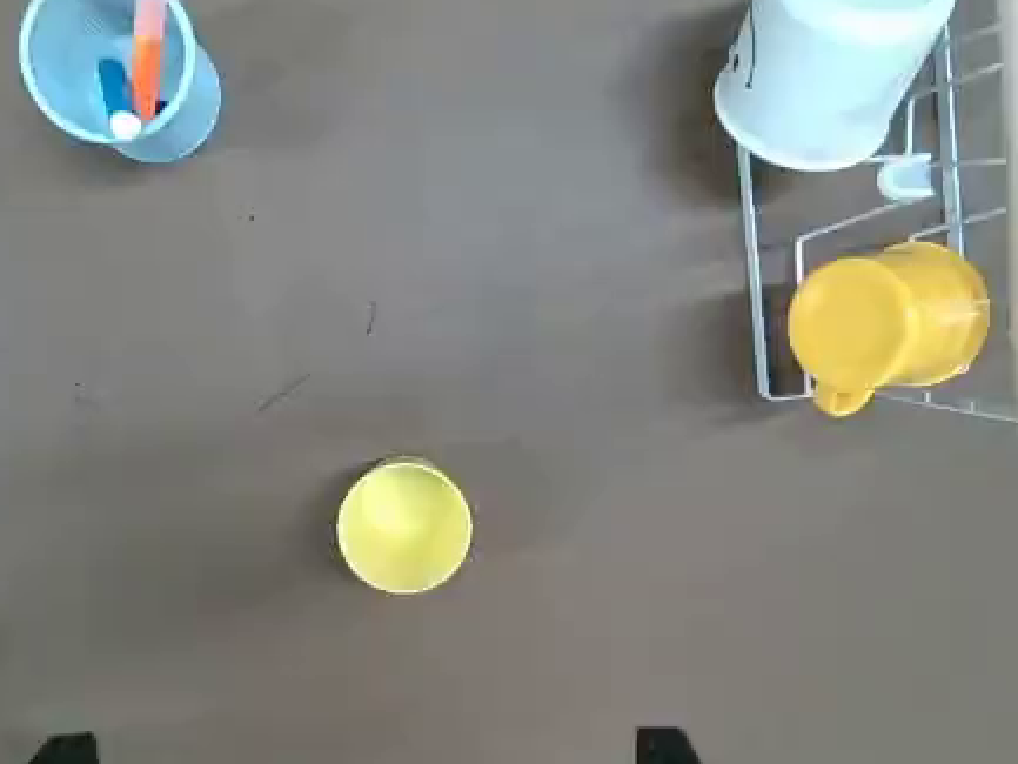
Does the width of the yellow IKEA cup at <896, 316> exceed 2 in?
yep

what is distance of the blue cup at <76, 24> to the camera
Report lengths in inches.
19.2 in

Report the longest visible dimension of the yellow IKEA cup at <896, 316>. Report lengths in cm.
9.7 cm

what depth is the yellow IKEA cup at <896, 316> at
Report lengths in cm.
42.3 cm

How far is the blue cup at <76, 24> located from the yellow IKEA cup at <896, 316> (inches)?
17.5 in

